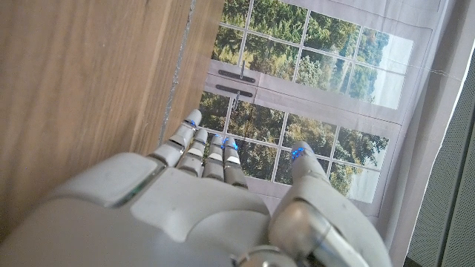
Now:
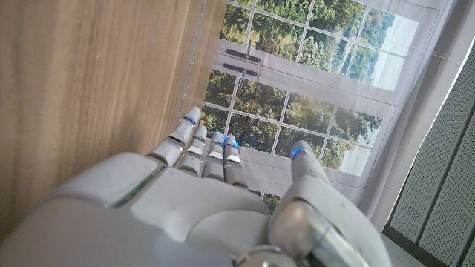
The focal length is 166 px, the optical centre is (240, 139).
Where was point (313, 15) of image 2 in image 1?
[307, 36]
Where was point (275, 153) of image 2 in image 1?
[276, 180]
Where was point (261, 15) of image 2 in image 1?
[254, 35]
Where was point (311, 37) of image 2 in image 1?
[307, 57]
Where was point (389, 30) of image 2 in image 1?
[385, 48]
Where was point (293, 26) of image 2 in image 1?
[288, 46]
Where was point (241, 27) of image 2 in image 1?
[234, 48]
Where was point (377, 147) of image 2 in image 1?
[386, 170]
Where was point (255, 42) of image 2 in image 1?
[249, 63]
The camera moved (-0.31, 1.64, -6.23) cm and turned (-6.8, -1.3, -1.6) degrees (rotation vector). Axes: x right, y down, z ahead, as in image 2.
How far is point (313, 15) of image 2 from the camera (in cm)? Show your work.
Same point in image 1: (307, 36)
Lens distortion: small, but non-square pixels can throw off triangulation
Depth by eye ≈ 58.1 cm
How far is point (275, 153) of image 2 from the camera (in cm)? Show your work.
Same point in image 1: (276, 180)
Lens distortion: small
Corrected for the turn = (276, 180) rotated by (6.8, 1.3, 1.6) degrees = (278, 161)
Shift in y = 161 - 153 = 8 px, too small to triangulate
Depth by eye ≈ 65.0 cm
